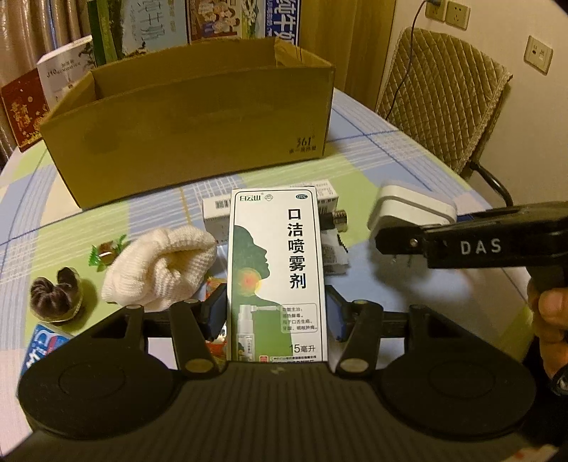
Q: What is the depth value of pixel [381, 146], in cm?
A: 38.4 cm
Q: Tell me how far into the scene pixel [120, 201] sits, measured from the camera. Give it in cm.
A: 28.8 cm
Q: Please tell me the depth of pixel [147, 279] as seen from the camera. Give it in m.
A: 0.172 m
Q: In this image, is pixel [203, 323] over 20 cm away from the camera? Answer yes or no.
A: no
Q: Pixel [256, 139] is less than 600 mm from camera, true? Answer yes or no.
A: yes
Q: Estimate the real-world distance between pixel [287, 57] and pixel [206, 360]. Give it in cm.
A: 41.4 cm
